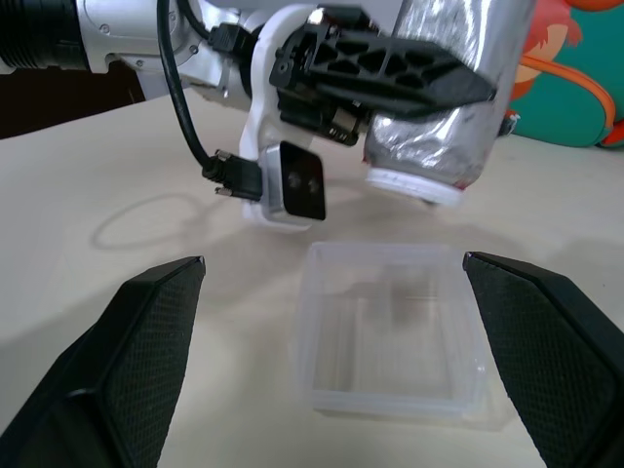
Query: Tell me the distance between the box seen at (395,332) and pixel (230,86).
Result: 0.192 m.
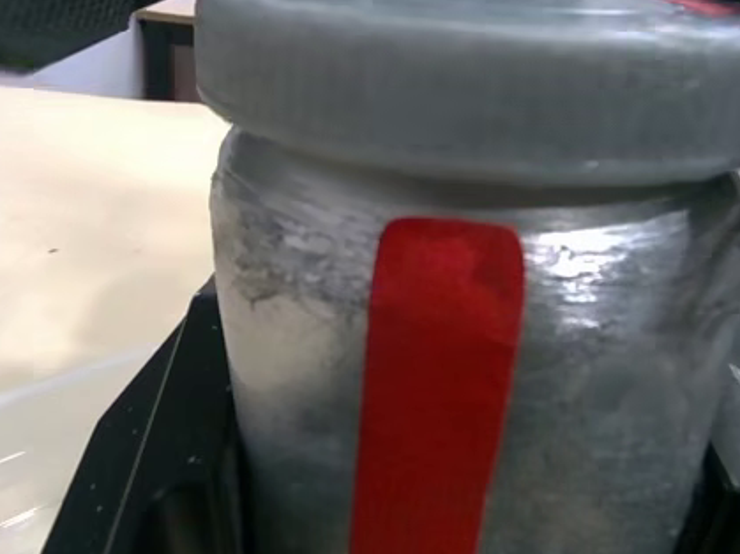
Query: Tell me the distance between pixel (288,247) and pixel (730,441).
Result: 0.043 m.
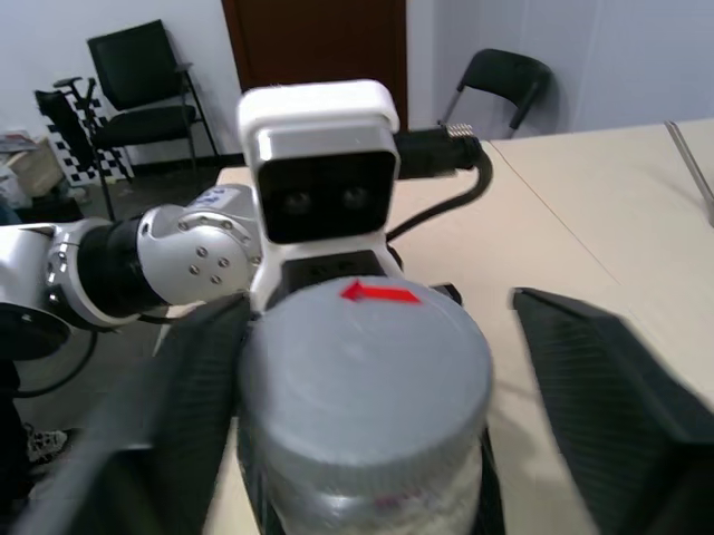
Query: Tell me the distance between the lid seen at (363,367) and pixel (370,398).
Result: 0.006 m.
